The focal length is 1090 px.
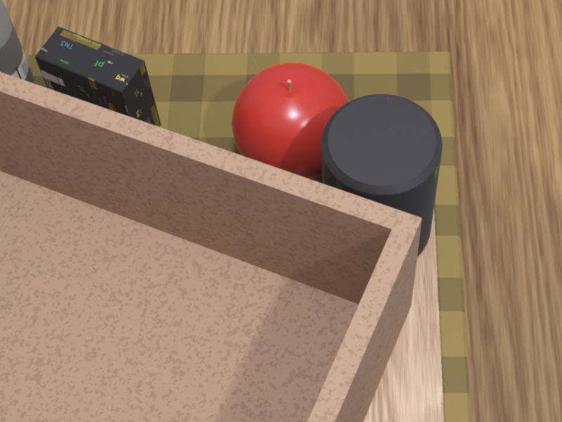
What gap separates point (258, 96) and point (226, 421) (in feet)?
0.705

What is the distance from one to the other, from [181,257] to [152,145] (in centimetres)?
11.7

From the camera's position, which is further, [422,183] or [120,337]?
[120,337]

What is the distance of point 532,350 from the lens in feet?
4.445

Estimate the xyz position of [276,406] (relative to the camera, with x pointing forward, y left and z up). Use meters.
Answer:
(0.696, 0.003, -0.125)

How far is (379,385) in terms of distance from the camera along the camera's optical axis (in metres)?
0.703

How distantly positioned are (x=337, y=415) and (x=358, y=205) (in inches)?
5.02

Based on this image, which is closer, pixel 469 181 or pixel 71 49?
pixel 71 49

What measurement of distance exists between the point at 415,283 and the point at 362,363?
0.154 m

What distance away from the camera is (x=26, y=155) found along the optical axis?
75.4 cm

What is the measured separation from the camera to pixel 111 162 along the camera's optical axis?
0.706 metres

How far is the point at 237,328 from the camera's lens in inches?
28.53

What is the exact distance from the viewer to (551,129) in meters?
1.516

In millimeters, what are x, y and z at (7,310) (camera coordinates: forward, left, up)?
(740, 186, -68)

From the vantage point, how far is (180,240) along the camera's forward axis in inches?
29.93

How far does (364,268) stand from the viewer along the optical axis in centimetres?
68.0

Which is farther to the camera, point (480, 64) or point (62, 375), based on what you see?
point (480, 64)

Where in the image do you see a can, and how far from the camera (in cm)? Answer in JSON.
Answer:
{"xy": [385, 155], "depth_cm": 66.0}
